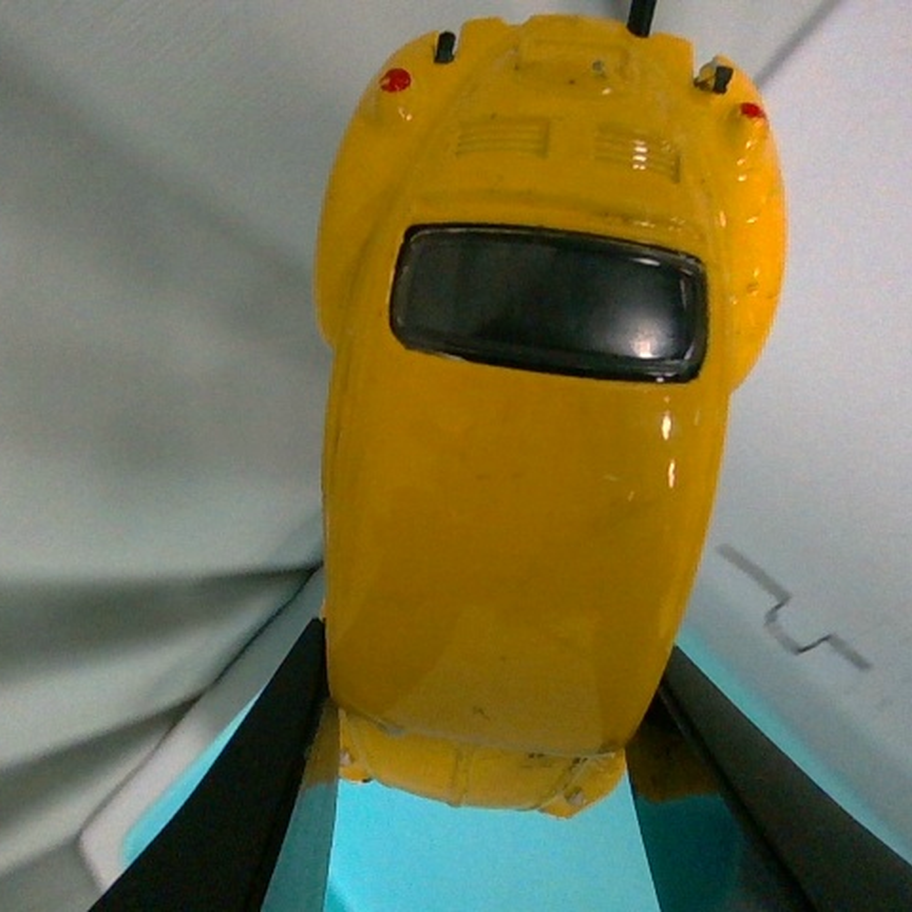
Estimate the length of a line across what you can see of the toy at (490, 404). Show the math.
Physical size: about 3.5 cm
Edges: (331, 387), (722, 430)
Size in pixels = sqrt((722 - 331)^2 + (430 - 387)^2) = 393 px
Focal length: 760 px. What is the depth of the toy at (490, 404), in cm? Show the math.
Depth = focal length * physical size / size in pixels = 760 * 3.5 / 393 = 6.8 cm
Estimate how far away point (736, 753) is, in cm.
7.1
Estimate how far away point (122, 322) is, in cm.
18.2
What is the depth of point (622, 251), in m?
0.065
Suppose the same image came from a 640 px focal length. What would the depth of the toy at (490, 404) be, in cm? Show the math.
Depth = focal length * physical size / size in pixels = 640 * 3.5 / 393 = 5.7 cm
